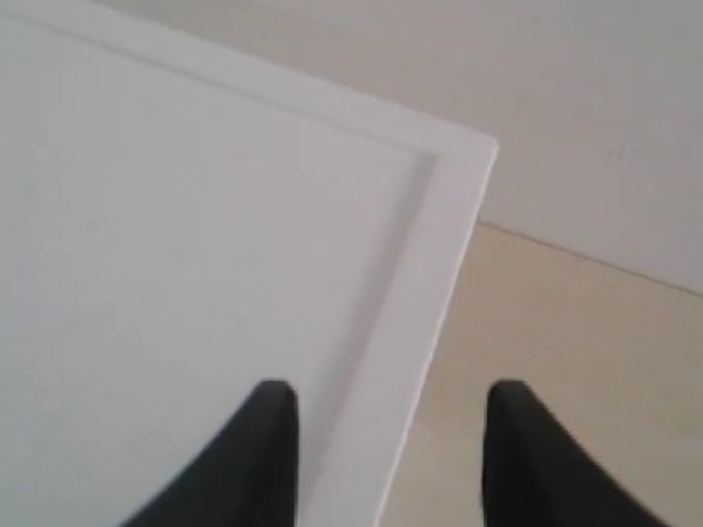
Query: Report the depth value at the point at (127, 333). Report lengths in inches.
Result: 9.9
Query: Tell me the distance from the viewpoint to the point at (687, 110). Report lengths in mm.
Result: 442
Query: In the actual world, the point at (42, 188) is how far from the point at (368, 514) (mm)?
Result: 150
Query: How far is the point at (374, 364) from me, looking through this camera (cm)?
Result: 24.9
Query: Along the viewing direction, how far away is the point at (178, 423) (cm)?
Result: 23.5
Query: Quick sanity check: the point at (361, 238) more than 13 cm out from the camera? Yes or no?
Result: Yes
